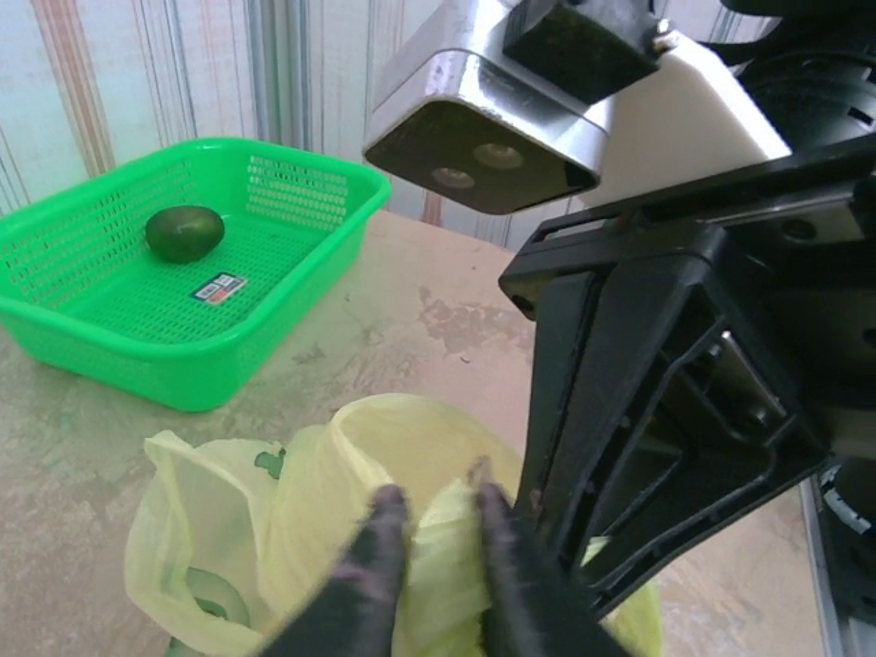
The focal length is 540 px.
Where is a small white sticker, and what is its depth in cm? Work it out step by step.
Location: (221, 286)
Edge pixels: (203, 300), (237, 276)
Apparent size = √((237 − 203)² + (300 − 276)²) = 42 px
Physical size ≈ 4.6 cm
Distance from the camera = focal length × physical size / apparent size = 540 × 4.6 / 42 = 59.1 cm
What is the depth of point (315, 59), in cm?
74.8
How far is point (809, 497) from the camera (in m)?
0.43
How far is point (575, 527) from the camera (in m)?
0.11
